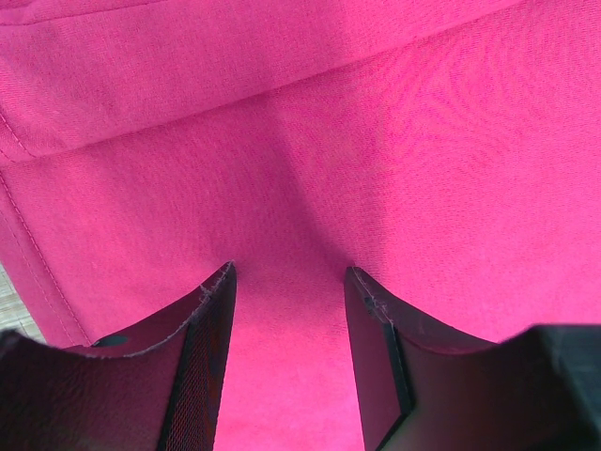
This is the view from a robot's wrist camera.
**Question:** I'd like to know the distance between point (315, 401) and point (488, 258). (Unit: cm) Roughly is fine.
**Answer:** 11

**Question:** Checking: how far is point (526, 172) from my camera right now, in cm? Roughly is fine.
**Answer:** 14

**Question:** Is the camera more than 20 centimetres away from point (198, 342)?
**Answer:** no

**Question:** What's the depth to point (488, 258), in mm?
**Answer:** 149

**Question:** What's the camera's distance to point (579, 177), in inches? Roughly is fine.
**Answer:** 5

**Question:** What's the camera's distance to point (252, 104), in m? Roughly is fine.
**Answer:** 0.13

